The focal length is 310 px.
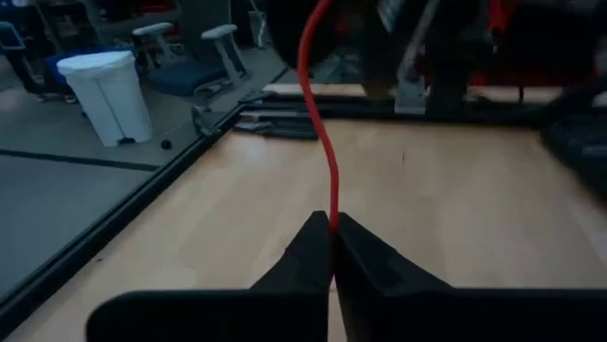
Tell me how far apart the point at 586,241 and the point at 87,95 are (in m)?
2.522

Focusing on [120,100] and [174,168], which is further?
[120,100]

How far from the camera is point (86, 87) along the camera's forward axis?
2000 mm

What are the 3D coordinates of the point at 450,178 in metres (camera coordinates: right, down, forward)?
(0.179, 0.006, 0.377)

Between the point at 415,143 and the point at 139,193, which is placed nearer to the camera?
the point at 139,193

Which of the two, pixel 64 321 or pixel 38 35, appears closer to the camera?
pixel 64 321

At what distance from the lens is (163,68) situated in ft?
6.630

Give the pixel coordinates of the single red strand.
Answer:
(333, 220)

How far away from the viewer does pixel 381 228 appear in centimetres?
31.7

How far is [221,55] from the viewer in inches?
69.08

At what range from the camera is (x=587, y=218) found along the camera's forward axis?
0.304 m

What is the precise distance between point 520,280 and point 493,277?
0.066 feet

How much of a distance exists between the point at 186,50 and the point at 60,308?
2228 millimetres

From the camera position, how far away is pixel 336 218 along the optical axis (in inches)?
3.87

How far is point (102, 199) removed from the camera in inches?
67.25

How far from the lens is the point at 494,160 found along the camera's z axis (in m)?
0.402

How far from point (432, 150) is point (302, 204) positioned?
20.9cm

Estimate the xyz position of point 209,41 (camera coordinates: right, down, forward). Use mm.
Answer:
(-590, -809, 1871)
